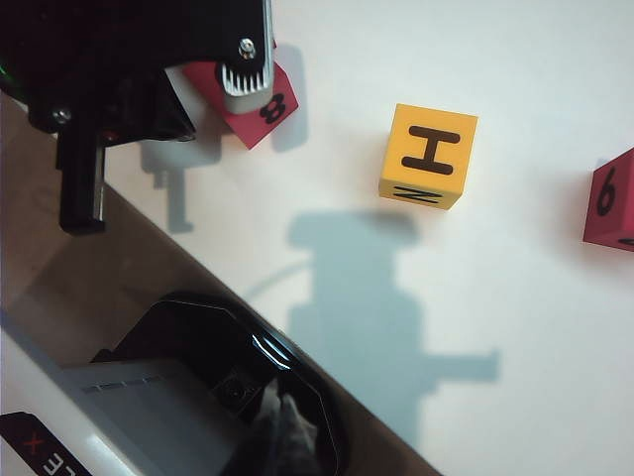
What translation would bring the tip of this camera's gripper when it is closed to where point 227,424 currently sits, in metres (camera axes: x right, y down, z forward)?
(-0.163, 0.302, 0.720)

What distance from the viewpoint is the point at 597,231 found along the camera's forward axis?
28.7 cm

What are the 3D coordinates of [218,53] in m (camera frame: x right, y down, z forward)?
(-0.041, -0.073, 0.179)

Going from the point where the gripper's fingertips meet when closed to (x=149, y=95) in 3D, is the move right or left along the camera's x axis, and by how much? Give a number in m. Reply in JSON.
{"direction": "left", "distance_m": 0.077}

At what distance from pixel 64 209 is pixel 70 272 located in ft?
3.547

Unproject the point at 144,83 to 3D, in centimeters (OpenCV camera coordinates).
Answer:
(-8.6, -7.3, 21.8)

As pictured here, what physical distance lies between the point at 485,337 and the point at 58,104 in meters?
0.278

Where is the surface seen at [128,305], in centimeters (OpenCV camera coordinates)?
(-48.3, 17.2, 112.4)

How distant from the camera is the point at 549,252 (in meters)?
0.306

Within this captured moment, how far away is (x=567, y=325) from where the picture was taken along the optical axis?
0.982 ft

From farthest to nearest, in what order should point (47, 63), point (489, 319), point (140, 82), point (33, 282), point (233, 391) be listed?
point (33, 282) > point (233, 391) > point (489, 319) > point (140, 82) > point (47, 63)

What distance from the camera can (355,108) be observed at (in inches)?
12.88

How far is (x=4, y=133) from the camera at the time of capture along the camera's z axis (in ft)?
3.952

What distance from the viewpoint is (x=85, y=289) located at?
3.734 feet

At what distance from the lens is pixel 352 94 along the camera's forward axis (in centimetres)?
32.8

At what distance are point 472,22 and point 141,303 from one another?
40.26 inches

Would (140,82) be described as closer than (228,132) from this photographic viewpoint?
Yes

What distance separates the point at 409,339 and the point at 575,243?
129 millimetres

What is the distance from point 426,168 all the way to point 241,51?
0.443ft

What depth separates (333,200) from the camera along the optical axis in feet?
1.054

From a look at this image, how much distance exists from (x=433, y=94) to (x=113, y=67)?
0.217 metres

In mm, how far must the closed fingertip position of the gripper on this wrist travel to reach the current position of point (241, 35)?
143

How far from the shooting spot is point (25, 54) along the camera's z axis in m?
0.183

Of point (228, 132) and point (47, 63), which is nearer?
point (47, 63)

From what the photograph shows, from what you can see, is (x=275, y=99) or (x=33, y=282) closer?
(x=275, y=99)

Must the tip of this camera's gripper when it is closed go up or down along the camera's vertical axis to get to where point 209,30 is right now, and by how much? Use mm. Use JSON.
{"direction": "up", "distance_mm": 117}

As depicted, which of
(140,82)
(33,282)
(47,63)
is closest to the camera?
(47,63)
